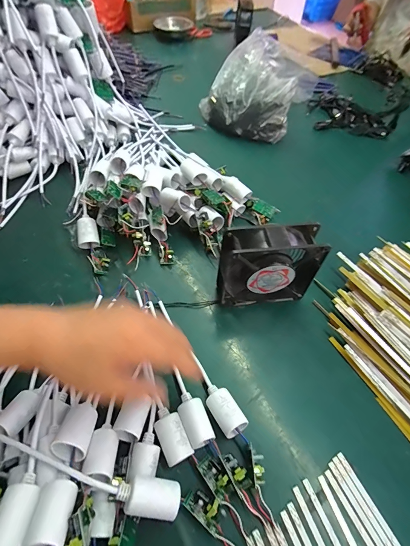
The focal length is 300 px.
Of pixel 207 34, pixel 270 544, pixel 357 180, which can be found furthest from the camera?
pixel 207 34

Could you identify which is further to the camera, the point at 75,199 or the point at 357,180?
the point at 357,180

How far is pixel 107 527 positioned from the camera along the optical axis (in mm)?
256

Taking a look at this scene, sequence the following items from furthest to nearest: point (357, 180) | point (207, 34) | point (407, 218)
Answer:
point (207, 34) > point (357, 180) > point (407, 218)

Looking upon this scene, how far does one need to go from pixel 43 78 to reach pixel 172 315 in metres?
0.466

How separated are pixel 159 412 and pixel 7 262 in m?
0.319

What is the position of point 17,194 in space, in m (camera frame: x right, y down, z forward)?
(-0.326, -0.136, 0.515)

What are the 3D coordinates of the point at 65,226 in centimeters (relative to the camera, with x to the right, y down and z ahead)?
(-23.0, -7.6, 49.1)

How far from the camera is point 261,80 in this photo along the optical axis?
0.640 m

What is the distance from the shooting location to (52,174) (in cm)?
55.4

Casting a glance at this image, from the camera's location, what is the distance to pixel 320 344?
0.398 m

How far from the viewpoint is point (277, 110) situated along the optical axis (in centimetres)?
61.6

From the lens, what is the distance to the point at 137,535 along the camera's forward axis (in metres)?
0.263

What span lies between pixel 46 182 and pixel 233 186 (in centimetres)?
34.0

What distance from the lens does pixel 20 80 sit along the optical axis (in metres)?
0.512

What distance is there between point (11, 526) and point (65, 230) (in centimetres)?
38.6

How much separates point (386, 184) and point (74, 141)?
630 mm

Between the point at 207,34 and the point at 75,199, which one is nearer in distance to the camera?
the point at 75,199

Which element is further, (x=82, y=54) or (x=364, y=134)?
(x=364, y=134)

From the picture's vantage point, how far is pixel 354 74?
89.3 centimetres

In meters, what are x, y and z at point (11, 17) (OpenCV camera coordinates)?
(-0.299, -0.396, 0.460)

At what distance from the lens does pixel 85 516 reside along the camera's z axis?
243mm

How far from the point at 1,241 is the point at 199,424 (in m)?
0.412
